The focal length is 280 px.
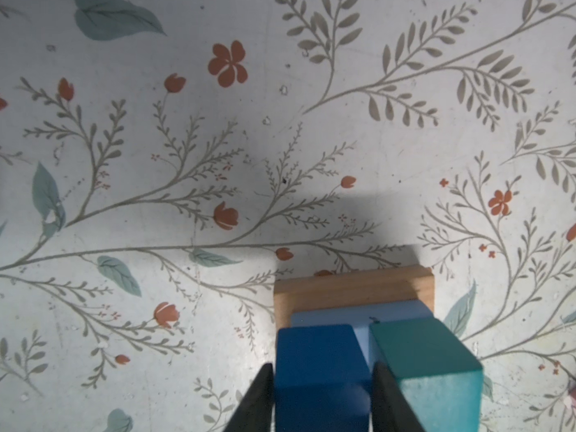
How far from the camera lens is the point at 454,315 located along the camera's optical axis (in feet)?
0.458

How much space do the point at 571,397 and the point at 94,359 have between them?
0.876 feet

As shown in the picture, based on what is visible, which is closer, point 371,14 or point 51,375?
point 371,14

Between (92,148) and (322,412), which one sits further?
(92,148)

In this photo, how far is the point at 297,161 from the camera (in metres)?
0.127

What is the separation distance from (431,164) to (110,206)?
14.7 cm

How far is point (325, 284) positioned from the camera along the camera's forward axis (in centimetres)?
12.7

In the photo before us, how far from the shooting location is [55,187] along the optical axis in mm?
130

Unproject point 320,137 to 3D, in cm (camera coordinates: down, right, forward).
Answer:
(-3.3, 1.5, 12.5)

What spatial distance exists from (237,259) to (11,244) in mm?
95

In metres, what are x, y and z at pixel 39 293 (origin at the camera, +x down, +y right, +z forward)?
(0.033, -0.110, 0.139)

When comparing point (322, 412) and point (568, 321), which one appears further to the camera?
point (568, 321)

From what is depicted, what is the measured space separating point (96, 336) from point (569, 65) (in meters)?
0.255

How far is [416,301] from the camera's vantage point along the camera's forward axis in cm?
12.0

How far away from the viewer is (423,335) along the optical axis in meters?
0.097

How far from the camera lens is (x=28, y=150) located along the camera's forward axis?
0.128 meters

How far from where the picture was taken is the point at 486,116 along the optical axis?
12.2 cm
